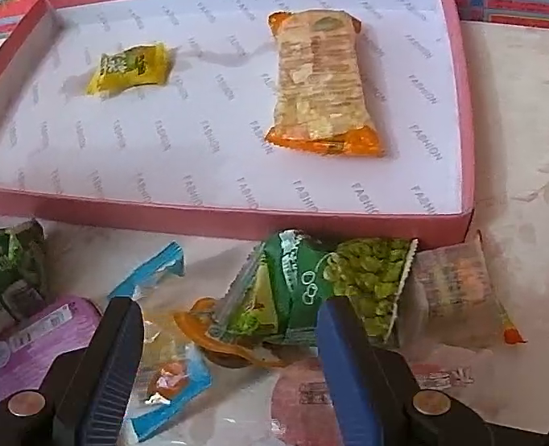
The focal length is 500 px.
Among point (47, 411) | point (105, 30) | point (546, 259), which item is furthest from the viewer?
point (105, 30)

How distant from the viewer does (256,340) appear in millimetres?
166

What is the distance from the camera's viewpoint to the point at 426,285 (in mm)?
167

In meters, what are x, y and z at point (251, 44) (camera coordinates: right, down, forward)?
(-0.013, -0.105, 0.278)

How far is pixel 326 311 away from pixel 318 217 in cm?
6.7

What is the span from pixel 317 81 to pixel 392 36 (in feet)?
0.241

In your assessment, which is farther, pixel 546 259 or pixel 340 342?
pixel 546 259

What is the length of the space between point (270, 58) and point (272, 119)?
1.88 inches

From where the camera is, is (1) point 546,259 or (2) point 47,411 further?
(1) point 546,259

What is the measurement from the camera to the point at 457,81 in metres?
0.215

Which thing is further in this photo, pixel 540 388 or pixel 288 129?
pixel 288 129

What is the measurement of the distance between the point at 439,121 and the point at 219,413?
16.4 centimetres

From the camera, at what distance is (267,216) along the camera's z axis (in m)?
0.182

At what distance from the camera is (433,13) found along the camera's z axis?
0.883ft

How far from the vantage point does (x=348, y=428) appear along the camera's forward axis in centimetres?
8.7

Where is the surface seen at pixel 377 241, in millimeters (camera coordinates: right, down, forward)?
(37, 7, 177)

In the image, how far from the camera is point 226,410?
0.174 meters

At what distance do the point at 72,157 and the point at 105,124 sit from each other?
1.06 inches

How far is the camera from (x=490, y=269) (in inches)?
7.36

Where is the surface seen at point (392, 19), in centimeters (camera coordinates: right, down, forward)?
(7.2, -11.9, 27.2)

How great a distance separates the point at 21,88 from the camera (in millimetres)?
297

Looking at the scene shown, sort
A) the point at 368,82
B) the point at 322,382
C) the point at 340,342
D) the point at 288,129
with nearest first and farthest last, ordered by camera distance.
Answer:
the point at 340,342
the point at 322,382
the point at 288,129
the point at 368,82

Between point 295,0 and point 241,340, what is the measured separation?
0.714 ft
